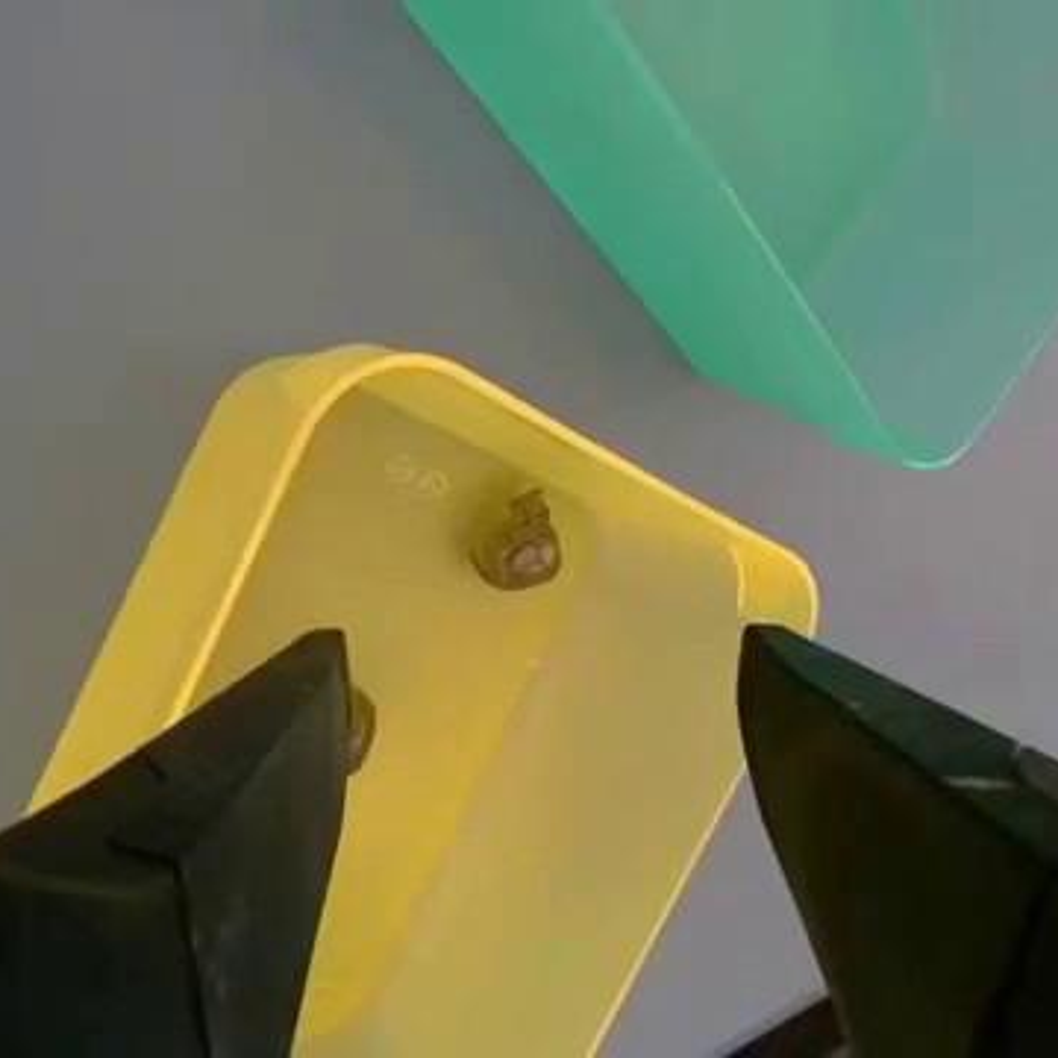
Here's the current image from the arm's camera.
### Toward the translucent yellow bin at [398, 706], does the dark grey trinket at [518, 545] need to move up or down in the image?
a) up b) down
b

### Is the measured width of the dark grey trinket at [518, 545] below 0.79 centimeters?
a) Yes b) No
b

